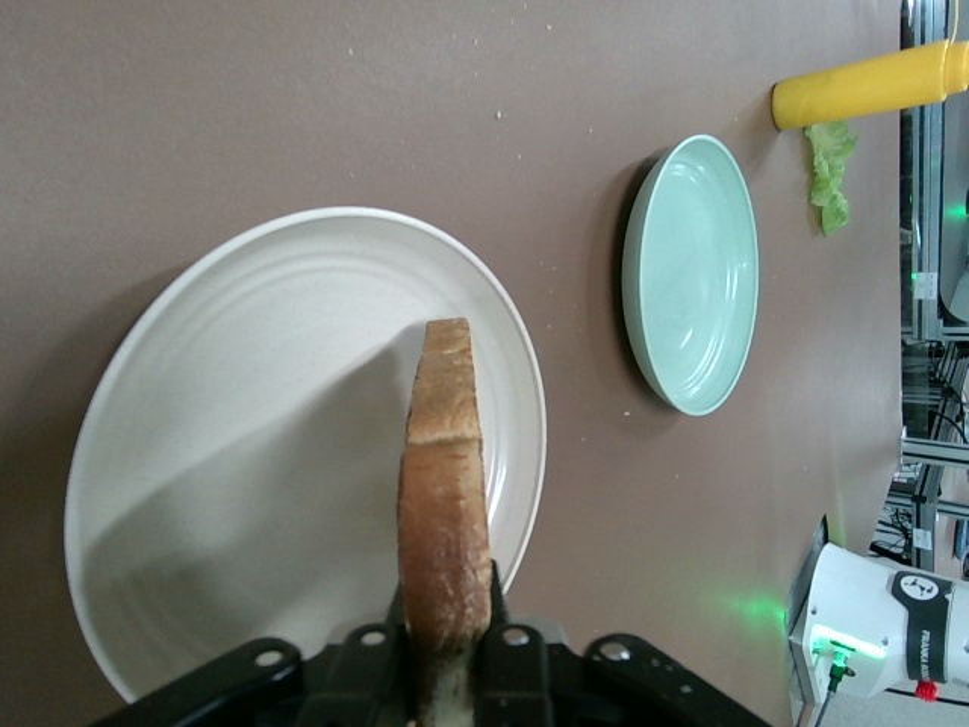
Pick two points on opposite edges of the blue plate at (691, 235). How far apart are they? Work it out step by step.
Physical span ≈ 19.5 cm
Edges: (690, 138), (690, 414)
Span in pixels = 414 − 138 = 276 px
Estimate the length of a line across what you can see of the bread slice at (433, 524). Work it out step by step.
Physical span ≈ 1.8 cm
Edges: (399, 527), (486, 520)
Span in pixels = √((486 − 399)² + (527 − 520)²) = 87 px
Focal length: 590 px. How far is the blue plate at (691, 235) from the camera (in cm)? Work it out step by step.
Depth = focal length × physical span ÷ span in pixels = 590 × 19.5 ÷ 276 = 41.7 cm
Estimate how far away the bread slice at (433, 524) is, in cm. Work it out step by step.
Depth = focal length × physical span ÷ span in pixels = 590 × 1.8 ÷ 87 = 12.2 cm
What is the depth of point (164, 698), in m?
0.098
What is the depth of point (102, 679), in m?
0.184
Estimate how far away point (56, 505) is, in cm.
17.2
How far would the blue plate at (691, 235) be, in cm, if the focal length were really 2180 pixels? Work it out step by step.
Depth = focal length × physical span ÷ span in pixels = 2180 × 19.5 ÷ 276 = 154.0 cm
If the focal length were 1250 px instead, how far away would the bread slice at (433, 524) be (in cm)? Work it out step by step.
Depth = focal length × physical span ÷ span in pixels = 1250 × 1.8 ÷ 87 = 25.9 cm
